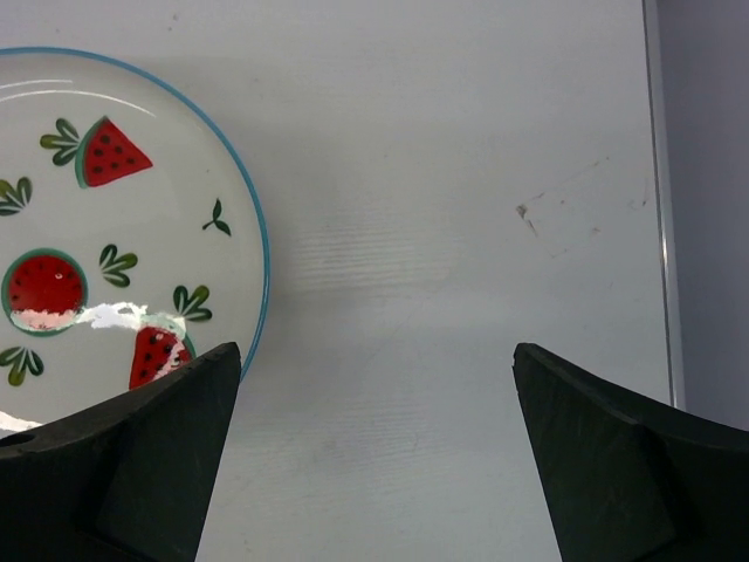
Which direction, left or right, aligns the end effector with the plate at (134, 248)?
left
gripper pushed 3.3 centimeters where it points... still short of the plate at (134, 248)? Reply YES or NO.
YES
